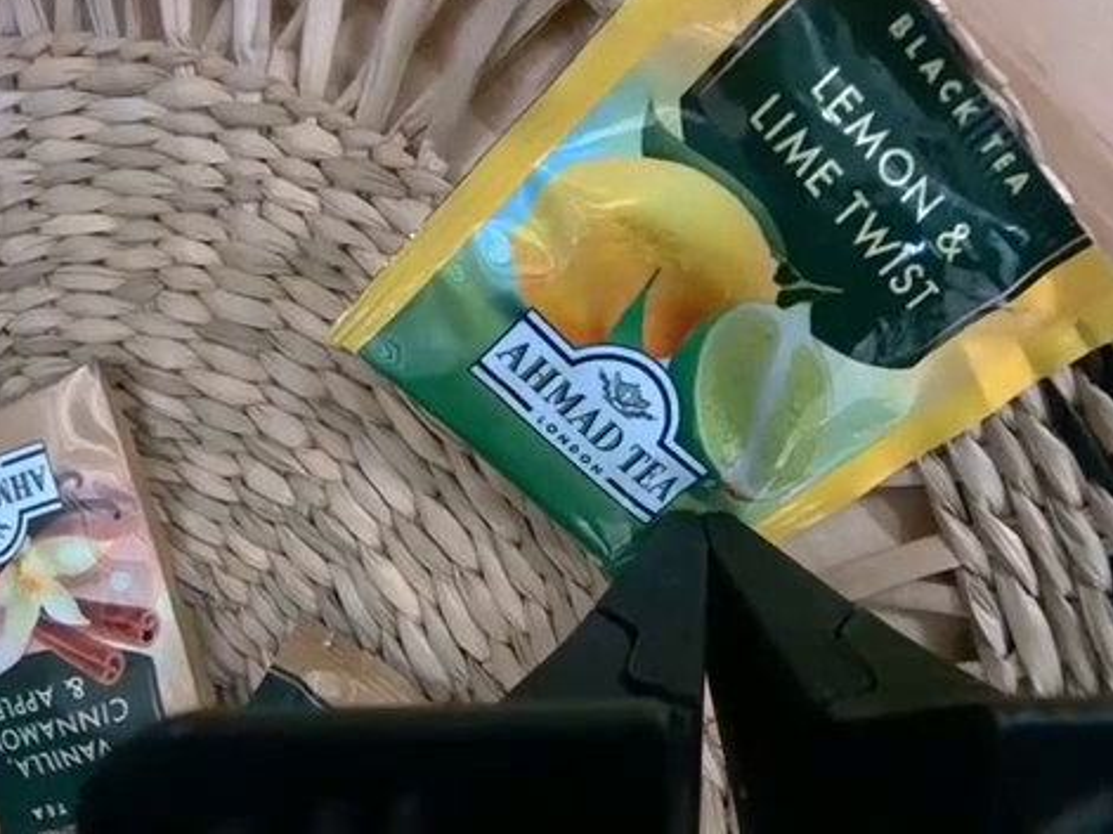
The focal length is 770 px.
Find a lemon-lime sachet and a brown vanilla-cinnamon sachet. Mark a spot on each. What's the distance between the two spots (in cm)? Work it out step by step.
Lemon-lime sachet: at (752, 268), depth ≈ 9.1 cm
Brown vanilla-cinnamon sachet: at (17, 561), depth ≈ 13.3 cm
Difference across the image ≈ 13.0 cm
Depth difference = 13.3 - 9.1 = 4.2 cm
Straight-line distance = √(difference across the image² + depth difference²) = √(13.0² + 4.2²) = 13.7 cm
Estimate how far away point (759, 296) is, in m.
0.092
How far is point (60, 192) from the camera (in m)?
0.128
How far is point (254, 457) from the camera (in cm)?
12.2
